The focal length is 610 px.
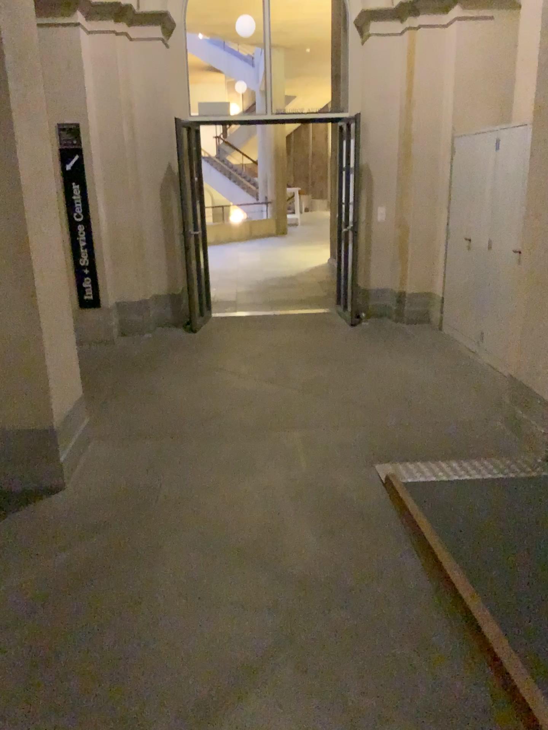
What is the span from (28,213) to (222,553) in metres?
1.84

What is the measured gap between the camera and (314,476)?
331 centimetres

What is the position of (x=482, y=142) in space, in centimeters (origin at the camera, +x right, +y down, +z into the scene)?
(168, -172, 488)

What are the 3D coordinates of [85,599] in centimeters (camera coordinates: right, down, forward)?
(-73, 95, 238)

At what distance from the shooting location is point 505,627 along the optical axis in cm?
200

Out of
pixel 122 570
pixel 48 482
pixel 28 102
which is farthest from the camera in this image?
pixel 48 482

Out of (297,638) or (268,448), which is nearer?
(297,638)

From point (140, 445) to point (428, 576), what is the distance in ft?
6.54

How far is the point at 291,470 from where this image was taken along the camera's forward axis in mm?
3379

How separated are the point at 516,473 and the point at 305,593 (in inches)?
57.8

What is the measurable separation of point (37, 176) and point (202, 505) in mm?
1821

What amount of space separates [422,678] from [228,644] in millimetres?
659

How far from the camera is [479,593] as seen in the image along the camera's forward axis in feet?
7.21

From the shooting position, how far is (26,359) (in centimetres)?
310

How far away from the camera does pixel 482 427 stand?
12.5ft

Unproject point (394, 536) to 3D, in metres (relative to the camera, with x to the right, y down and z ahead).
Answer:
(0.54, 0.81, 2.73)

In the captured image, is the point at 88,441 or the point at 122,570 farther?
the point at 88,441

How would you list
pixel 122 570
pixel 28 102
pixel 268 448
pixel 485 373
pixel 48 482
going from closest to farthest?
pixel 122 570 < pixel 28 102 < pixel 48 482 < pixel 268 448 < pixel 485 373

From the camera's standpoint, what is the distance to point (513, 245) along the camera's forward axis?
4.55 meters

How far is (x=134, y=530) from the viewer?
111 inches

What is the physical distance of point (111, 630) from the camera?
220cm

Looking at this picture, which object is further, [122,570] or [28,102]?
[28,102]

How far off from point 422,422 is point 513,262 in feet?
5.04
